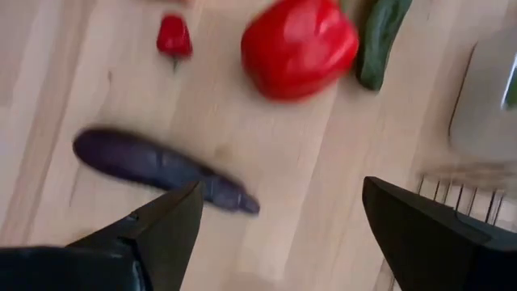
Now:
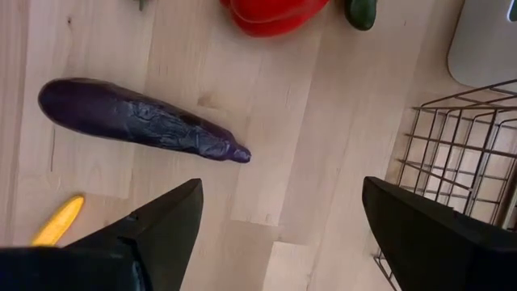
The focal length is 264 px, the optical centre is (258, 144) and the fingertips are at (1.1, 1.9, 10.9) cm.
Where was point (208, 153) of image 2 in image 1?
[221, 203]
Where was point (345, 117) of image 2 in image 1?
[353, 175]
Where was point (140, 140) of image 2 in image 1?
[159, 185]
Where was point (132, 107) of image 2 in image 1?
[155, 156]
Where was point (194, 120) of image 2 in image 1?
[210, 170]
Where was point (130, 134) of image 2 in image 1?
[150, 178]
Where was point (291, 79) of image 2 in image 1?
[302, 137]
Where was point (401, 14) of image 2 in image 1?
[406, 85]
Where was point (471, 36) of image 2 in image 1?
[471, 116]
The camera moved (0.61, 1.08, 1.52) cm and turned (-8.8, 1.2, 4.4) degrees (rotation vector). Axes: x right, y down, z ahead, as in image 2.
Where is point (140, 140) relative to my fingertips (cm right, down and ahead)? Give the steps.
Match in image 1: (159, 185)
Lens distortion: small
Corrected for the turn = (159, 185) rotated by (8.8, -1.2, -4.4) degrees = (156, 152)
Disparity in x = 156 - 140 = 16 px
Pixels from centre = 156 - 258 = -102 px
Depth = (focal length * move right - pixels from centre * move ahead) / disparity = (264 * 0.61 - (-102) * 1.52) / 16 = (161.04 - (-155.04)) / 16 = 316.08 / 16 = 19.8 cm
Right of the camera = (x - centre x) * depth / focal length = (140 - 258) * 19.8 / 264 = -8.8 cm
Down from the camera = (y - centre y) * depth / focal length = (140 - 144) * 19.8 / 264 = -0.3 cm
From the fingertips = (right, down, depth) - fingertips = (-8.8, -0.3, 19.8) - (1.1, 1.9, 10.9) = (-9.9, -2.2, 8.9) cm
Would closing now pinch that exact spot? no
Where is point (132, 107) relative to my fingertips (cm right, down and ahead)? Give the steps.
Match in image 1: (155, 156)
Lens distortion: small
Corrected for the turn = (155, 156) rotated by (8.8, -1.2, -4.4) degrees = (148, 124)
Disparity in y = 124 - 107 = 17 px
Pixels from centre = 124 - 144 = -20 px
Depth = (focal length * move down - pixels from centre * move ahead) / disparity = (264 * 1.08 - (-20) * 1.52) / 17 = (285.12 - (-30.4)) / 17 = 315.52 / 17 = 18.6 cm
Right of the camera = (x - centre x) * depth / focal length = (132 - 258) * 18.6 / 264 = -8.9 cm
Down from the camera = (y - centre y) * depth / focal length = (107 - 144) * 18.6 / 264 = -2.6 cm
From the fingertips = (right, down, depth) - fingertips = (-8.9, -2.6, 18.6) - (1.1, 1.9, 10.9) = (-10.0, -4.5, 7.7) cm
Would closing now pinch that exact spot? no
